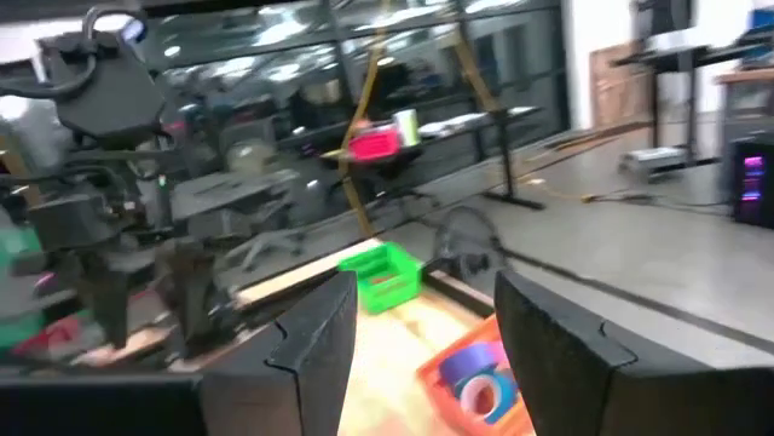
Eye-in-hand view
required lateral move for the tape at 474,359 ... right
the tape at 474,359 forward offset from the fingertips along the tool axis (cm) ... 22.9
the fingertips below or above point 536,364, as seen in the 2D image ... above
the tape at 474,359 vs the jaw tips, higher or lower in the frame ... lower
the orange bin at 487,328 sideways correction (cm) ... right: 10.3
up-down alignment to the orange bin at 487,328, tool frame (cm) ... down: 23.7
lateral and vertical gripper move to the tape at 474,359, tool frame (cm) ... right: 7.1; down: 22.0
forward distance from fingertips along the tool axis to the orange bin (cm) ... 30.4
